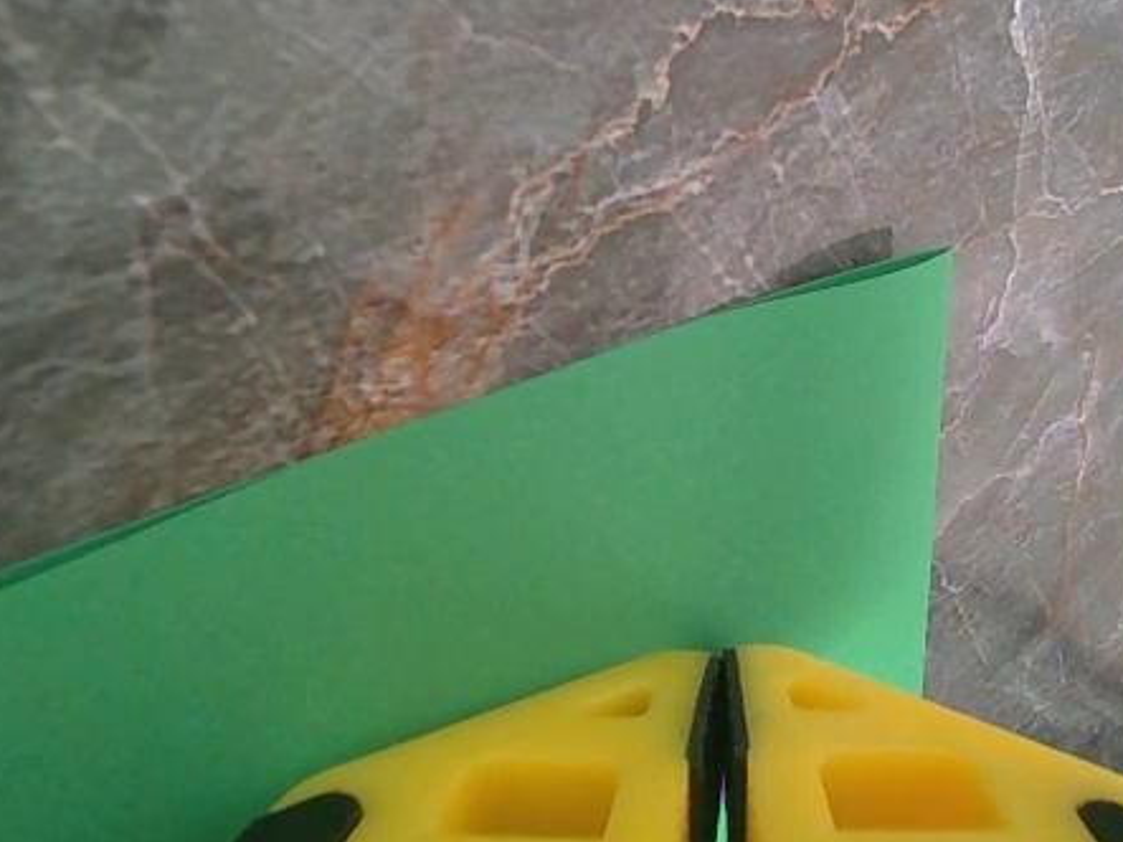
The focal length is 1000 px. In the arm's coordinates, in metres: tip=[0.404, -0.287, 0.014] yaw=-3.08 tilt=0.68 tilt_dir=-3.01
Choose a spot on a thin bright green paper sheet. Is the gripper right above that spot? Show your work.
Thin bright green paper sheet: at (716, 483)
Where the gripper would land: (712, 688)
Offset right in the picture ≈ -0.002 m
Offset up in the picture ≈ 0.024 m
Picture right, in the arm's axes = (cos(yaw), sin(yaw)) = (cos(-3.08), sin(-3.08)) = (-0.998, -0.062)
Picture up, in the arm's axes = (-sin(yaw), cos(yaw)) = (0.062, -0.998)
Move = offset right × picture right + offset up × picture up = -0.002 × (-0.998, -0.062) + 0.024 × (0.062, -0.998) = (0.003, -0.024) m
Target = tip + move = (0.404, -0.287) + (0.003, -0.024) = (0.407, -0.311) m
Distance to move = √(0.003² + (-0.024)²) = 0.024 m
Lined up (within 0.02 m)? 0.024 ≥ 0.02, so no
